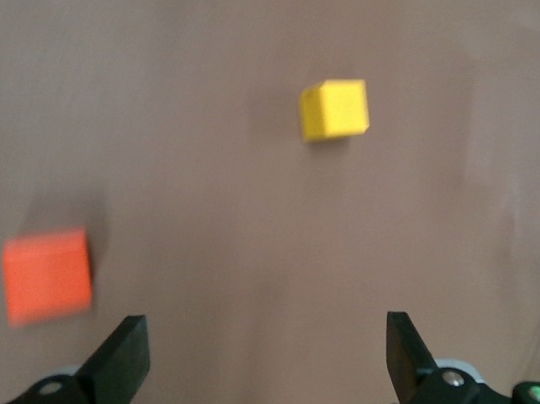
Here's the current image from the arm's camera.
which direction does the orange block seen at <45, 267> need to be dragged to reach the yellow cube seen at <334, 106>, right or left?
Right

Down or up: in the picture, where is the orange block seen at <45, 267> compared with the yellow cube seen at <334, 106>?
Down

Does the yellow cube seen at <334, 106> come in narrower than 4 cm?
No

